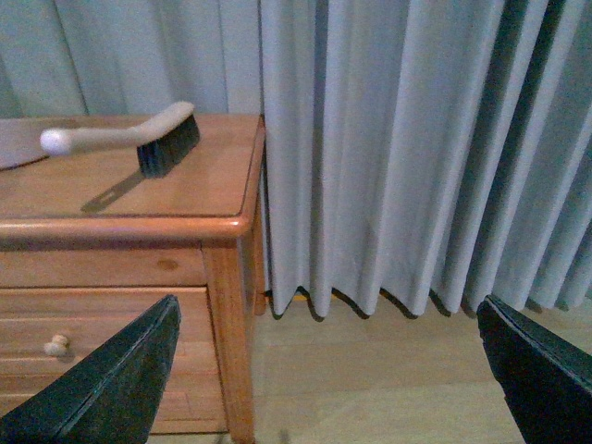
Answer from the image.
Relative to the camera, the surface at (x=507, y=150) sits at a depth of 724 mm.
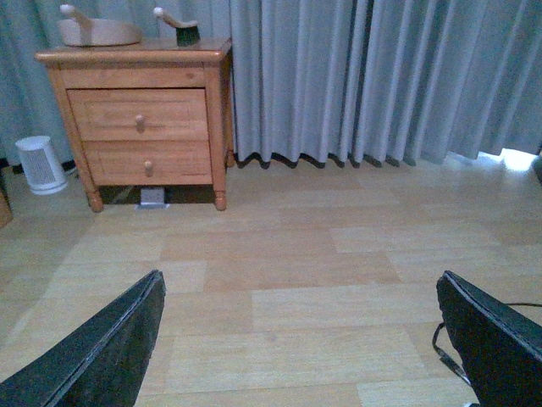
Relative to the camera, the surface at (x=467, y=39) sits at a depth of 1081 mm.
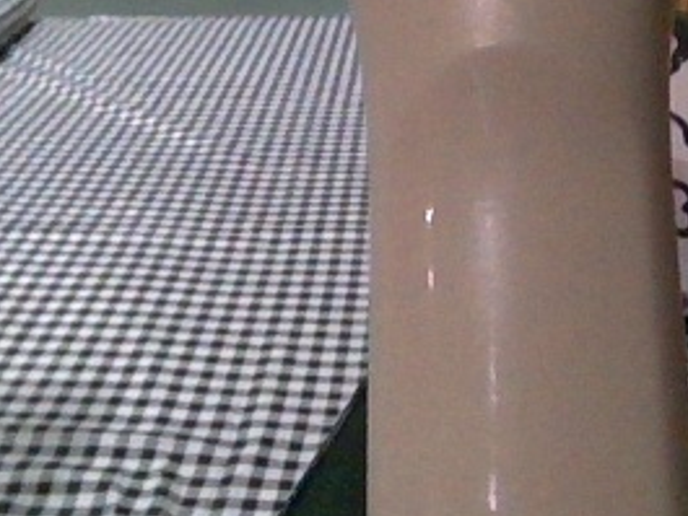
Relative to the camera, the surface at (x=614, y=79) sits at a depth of 78 mm.
